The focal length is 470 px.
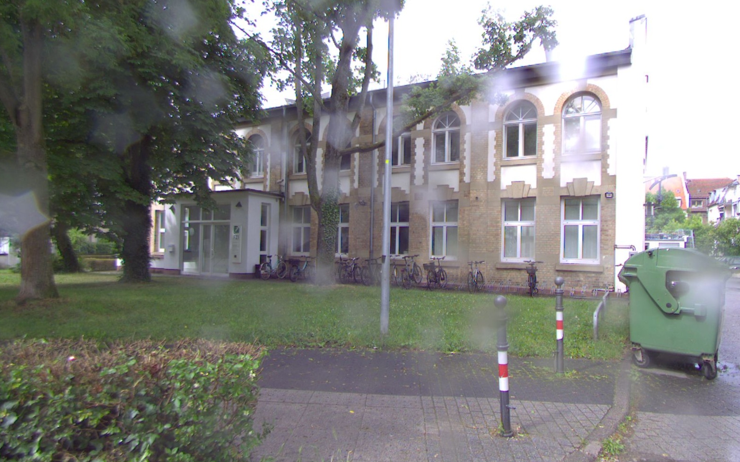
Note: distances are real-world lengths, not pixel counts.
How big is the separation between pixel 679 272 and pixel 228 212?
18.7 m

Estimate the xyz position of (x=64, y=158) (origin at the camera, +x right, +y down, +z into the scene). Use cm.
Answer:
(-804, -184, 1273)

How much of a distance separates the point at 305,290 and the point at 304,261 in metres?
8.62

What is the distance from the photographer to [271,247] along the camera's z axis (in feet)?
72.2

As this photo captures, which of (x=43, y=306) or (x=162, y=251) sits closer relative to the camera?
(x=43, y=306)

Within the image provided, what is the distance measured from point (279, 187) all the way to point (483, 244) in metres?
10.2

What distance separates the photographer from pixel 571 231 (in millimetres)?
16439

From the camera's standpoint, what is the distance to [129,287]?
38.3ft

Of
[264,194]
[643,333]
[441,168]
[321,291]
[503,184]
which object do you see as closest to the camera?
[643,333]

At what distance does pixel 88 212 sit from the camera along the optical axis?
12918mm

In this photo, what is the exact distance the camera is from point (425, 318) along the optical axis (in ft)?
24.6

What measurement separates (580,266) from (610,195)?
96.2 inches

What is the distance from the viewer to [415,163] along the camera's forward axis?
18895 millimetres

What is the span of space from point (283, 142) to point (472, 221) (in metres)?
10.0

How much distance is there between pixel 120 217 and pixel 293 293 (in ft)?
26.5

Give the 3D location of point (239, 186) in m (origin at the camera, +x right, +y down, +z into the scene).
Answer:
(-5.66, -1.85, 20.63)

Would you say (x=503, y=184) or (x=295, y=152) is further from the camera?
(x=295, y=152)

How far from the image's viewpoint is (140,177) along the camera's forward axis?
16.2 m

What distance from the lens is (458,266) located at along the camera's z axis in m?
17.8

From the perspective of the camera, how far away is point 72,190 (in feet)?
42.6

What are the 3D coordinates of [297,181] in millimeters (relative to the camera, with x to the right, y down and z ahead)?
(-3349, -2217, 21971)

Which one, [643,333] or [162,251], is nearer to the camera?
[643,333]

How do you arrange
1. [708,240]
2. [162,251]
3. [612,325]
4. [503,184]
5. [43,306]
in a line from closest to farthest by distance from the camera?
[612,325], [43,306], [503,184], [162,251], [708,240]
